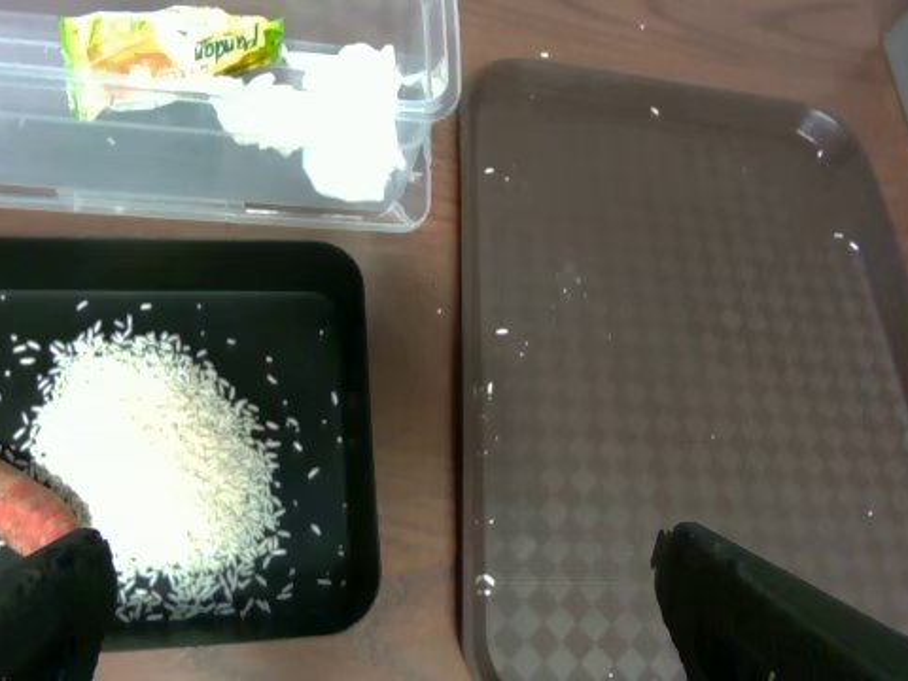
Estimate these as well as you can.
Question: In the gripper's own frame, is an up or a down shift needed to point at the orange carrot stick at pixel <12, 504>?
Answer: Move down.

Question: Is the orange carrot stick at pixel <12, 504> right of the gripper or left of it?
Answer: The orange carrot stick at pixel <12, 504>? left.

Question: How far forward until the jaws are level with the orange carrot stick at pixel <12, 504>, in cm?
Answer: That'd be 13.4 cm.

